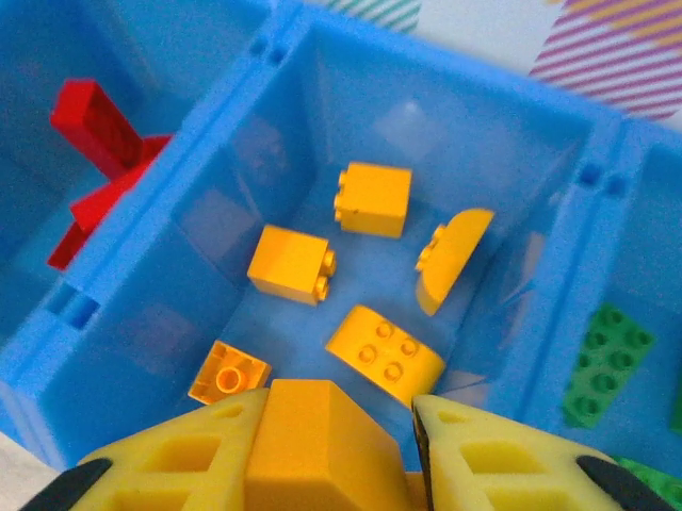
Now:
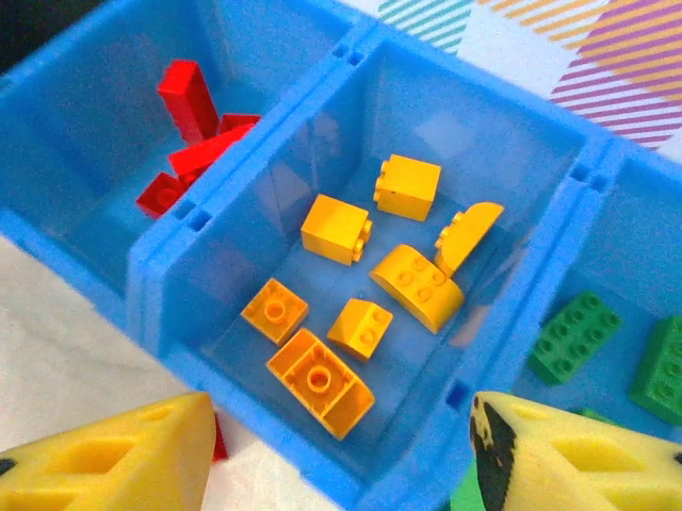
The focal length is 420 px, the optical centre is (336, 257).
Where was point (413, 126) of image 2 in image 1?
[372, 123]
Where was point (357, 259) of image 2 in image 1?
[323, 298]
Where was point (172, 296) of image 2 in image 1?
[64, 415]
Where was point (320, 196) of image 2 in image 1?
[267, 228]
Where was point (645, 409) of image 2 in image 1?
out of view
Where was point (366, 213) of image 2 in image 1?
[325, 243]
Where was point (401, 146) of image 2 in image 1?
[361, 149]
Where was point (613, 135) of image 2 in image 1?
[625, 116]
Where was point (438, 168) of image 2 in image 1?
[408, 174]
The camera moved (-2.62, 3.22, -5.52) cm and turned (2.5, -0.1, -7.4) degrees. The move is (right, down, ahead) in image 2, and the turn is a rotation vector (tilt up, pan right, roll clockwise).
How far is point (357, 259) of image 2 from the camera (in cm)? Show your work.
Match in image 1: (323, 298)
Lens distortion: small
With the camera's turn undone = (323, 298) rotated by (-2.5, 0.1, 7.4) degrees = (317, 315)
Shift in y = 315 − 259 = 56 px
Pixels from centre = 315 − 257 = 58 px
Depth = (focal length × move down − pixels from centre × move ahead) ÷ shift = (420 × 3.22 − 58 × (-5.52)) ÷ 56 = (1352.4 − (-320.16)) ÷ 56 = 1672.56 ÷ 56 = 29.9 cm
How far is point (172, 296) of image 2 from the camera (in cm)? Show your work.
Match in image 1: (64, 415)
Lens distortion: small
With the camera's turn undone = (64, 415) rotated by (-2.5, 0.1, 7.4) degrees = (41, 399)
Shift in x = 41 − 172 = -131 px
Pixels from centre = 41 − 336 = -295 px
Depth = (focal length × move right − pixels from centre × move ahead) ÷ shift = (420 × (-2.62) − (-295) × (-5.52)) ÷ (-131) = (-1100.4 − 1628.4) ÷ (-131) = -2728.8 ÷ (-131) = 20.8 cm
